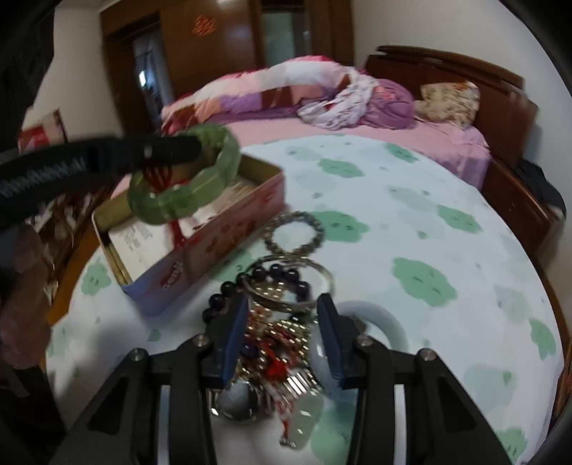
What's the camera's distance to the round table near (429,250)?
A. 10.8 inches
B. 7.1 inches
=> B
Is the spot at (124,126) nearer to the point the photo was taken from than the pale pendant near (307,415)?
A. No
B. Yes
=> A
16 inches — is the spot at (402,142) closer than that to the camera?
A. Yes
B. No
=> B
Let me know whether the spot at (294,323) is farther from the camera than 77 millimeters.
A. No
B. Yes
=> B
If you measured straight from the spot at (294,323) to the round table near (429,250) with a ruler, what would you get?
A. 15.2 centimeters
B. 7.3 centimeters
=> A
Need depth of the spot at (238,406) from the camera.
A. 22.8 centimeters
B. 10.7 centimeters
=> B
